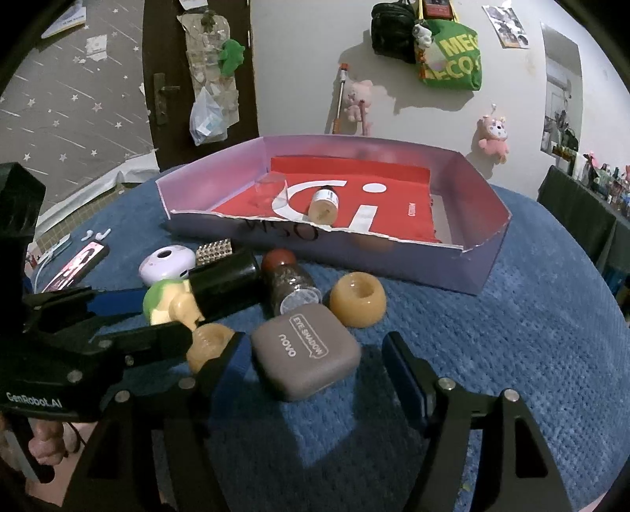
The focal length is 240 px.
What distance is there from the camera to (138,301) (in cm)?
14.9

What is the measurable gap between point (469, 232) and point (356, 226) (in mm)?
114

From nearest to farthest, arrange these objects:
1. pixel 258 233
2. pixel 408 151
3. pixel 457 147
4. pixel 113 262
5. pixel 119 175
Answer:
1. pixel 258 233
2. pixel 113 262
3. pixel 408 151
4. pixel 119 175
5. pixel 457 147

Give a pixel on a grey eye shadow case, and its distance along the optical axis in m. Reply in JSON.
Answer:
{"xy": [307, 355], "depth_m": 0.110}

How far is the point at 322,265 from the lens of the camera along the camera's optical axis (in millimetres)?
188

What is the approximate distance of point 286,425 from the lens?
0.323ft

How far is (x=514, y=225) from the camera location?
0.243 meters

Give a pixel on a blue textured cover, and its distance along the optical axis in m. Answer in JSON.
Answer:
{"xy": [512, 355], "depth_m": 0.111}

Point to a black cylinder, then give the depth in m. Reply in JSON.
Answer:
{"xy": [225, 284], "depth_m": 0.136}

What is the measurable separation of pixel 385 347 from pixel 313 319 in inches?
1.60

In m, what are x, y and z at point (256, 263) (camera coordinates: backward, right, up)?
(-0.146, -0.037, 0.006)

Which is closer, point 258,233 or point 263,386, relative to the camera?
point 263,386

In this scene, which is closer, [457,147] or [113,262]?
[113,262]

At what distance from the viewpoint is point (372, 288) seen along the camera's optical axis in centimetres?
14.4

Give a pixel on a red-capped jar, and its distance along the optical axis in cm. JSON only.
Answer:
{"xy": [291, 284], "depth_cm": 14.1}

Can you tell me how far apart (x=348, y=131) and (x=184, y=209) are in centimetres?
123.5

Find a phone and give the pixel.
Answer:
(79, 264)

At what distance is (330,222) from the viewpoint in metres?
0.232

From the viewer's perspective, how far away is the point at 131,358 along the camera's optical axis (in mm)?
79

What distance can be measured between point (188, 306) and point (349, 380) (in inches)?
3.95

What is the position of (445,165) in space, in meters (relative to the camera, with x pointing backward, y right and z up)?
(-0.281, 0.184, 0.153)

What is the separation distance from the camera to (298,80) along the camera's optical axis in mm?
1093
